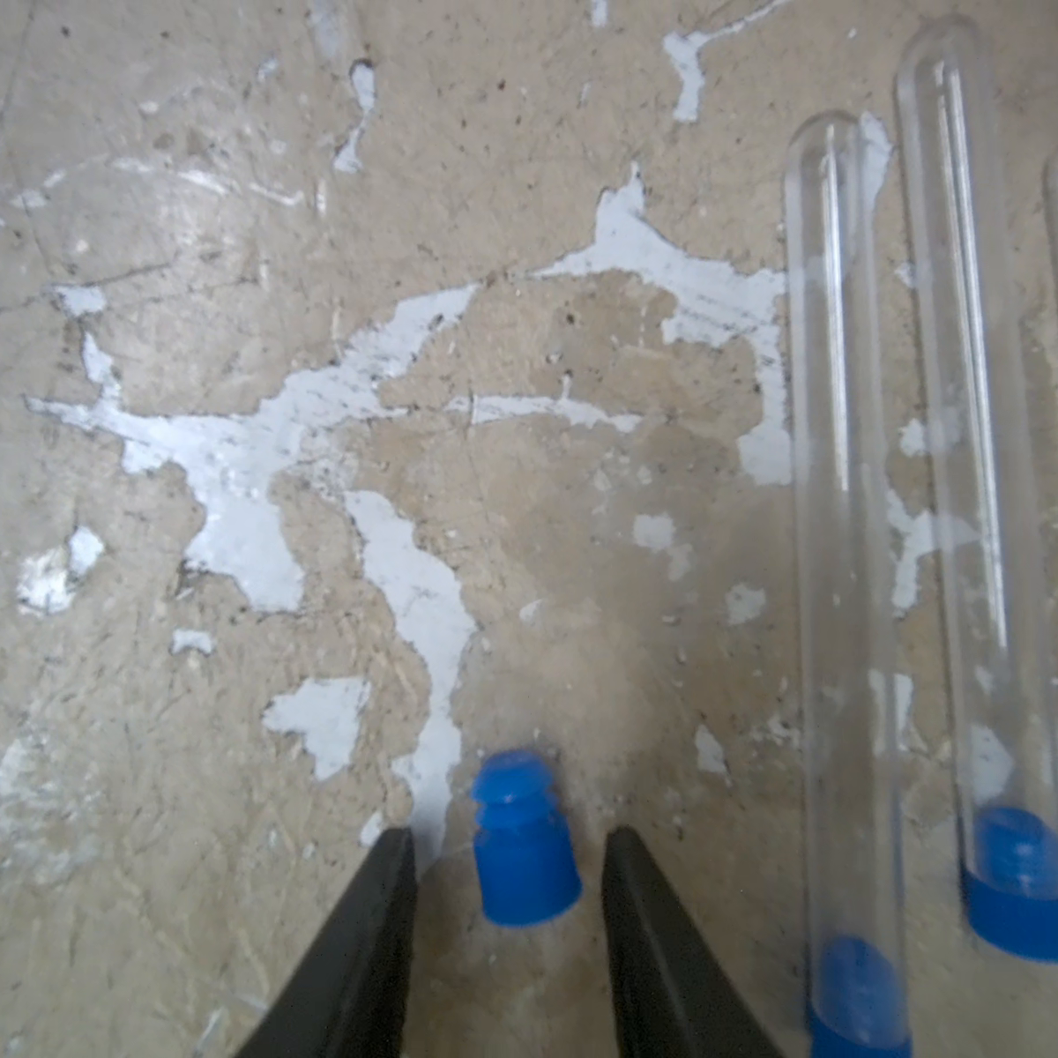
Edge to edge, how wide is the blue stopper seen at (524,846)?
15 mm

